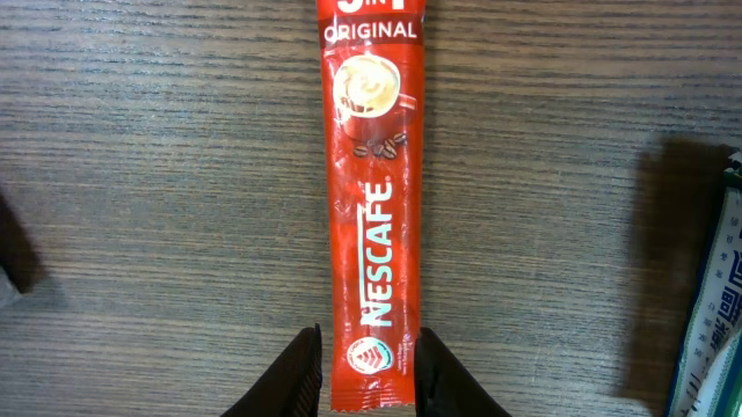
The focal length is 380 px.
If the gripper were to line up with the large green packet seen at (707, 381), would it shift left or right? Hmm, right.
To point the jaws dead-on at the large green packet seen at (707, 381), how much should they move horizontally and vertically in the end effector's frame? It's 4.0 in right and 0.8 in down in the gripper's frame.
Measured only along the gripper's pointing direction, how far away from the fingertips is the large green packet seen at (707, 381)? Around 0.3 in to go.
